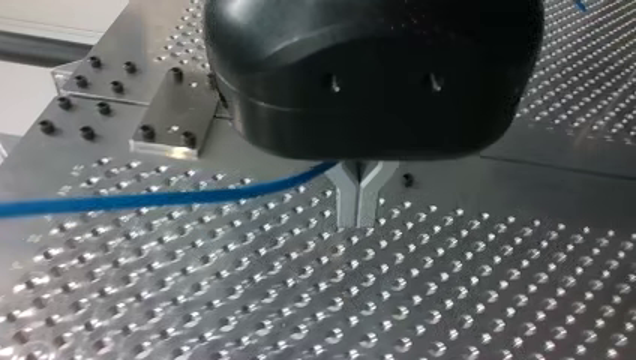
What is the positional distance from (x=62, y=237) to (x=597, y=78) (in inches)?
21.79

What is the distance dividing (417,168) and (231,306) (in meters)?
0.188

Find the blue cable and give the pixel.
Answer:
[150,200]

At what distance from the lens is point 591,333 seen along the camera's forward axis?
11.20 inches

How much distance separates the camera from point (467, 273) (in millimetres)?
303

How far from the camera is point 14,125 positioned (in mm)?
363

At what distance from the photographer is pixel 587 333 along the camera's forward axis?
28.4cm

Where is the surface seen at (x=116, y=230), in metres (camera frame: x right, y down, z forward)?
(-0.129, 0.022, 0.285)

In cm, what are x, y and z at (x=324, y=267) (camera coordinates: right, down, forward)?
(0.1, 4.7, 28.9)

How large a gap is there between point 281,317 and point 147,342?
0.072 m

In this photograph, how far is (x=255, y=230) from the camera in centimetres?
30.1

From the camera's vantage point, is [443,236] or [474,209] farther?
[474,209]

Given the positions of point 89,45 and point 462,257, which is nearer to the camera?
point 462,257

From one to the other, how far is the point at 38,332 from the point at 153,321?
0.186ft

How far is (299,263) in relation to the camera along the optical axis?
289 mm

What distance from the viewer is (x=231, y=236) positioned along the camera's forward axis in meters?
0.295

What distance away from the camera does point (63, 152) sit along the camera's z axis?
0.324 m

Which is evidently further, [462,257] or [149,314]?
[462,257]
